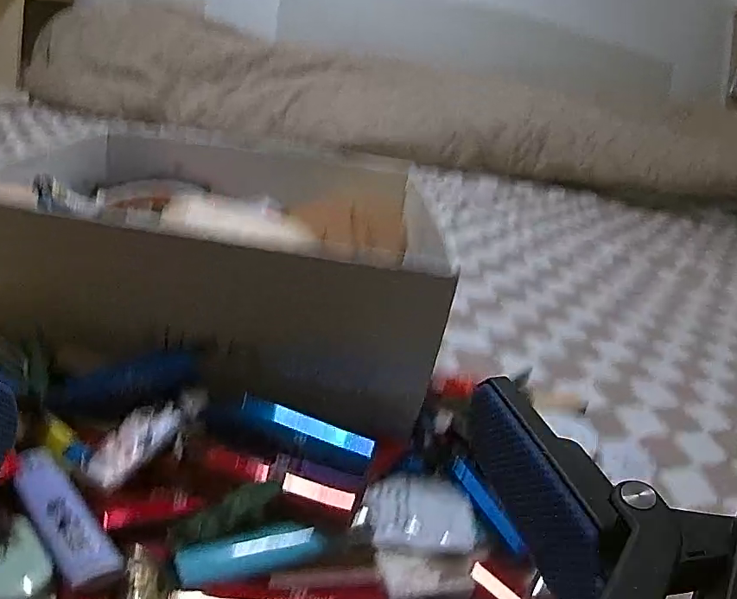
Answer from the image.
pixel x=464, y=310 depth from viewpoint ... 505 mm
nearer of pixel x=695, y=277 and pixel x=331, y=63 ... pixel x=695, y=277
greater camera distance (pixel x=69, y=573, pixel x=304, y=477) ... pixel x=304, y=477
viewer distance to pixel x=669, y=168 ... 1052 mm
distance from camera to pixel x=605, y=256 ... 744 mm
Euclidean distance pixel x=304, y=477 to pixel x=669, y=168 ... 1154 mm
